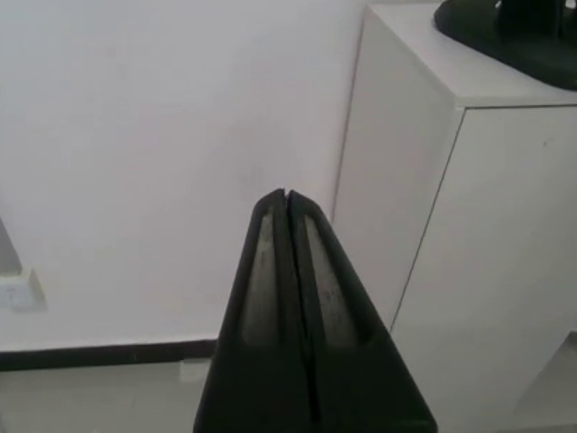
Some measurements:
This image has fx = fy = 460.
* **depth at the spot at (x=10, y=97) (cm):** 53.1
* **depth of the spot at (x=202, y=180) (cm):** 64.9
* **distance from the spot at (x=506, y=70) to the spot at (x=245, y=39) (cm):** 29.5
